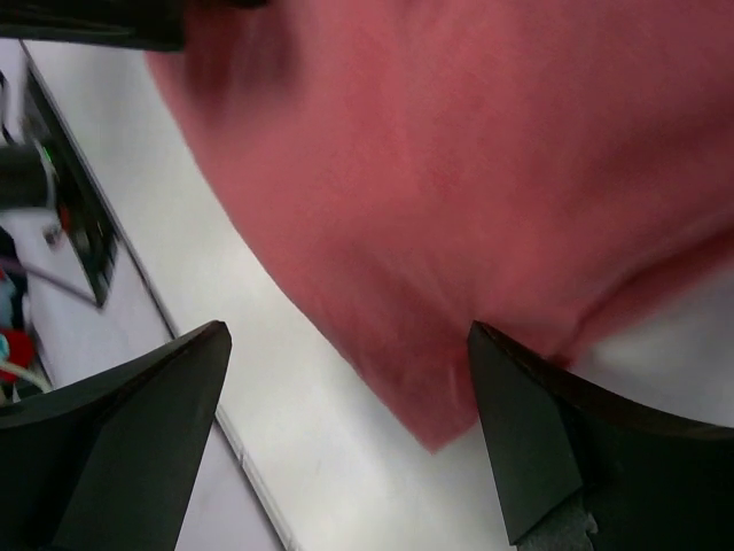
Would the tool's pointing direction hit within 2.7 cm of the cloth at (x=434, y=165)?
no
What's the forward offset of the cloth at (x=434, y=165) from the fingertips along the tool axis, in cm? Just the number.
4.7
